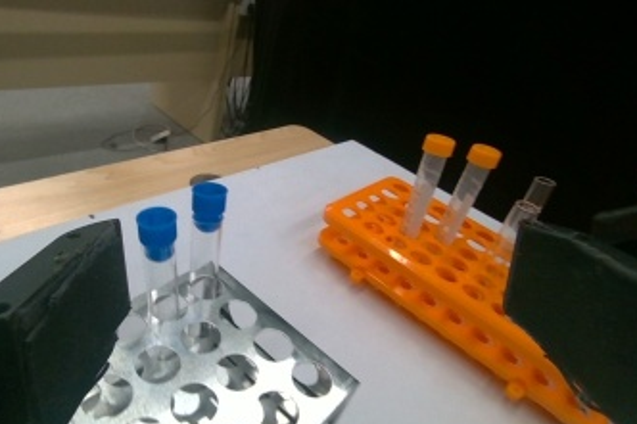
1. I need the width of the blue cap @ (154, 217).
The real width of the blue cap @ (154, 217) is roughly 1.4cm.
2. Give me a length estimate for the blue cap @ (154, 217).
The longest side of the blue cap @ (154, 217) is approximately 2.3cm.
3. Checking: how far is the orange-capped tube @ (482, 156) from the orange rack @ (444, 282)?
From the orange-capped tube @ (482, 156) to the orange rack @ (444, 282) it is 9.8cm.
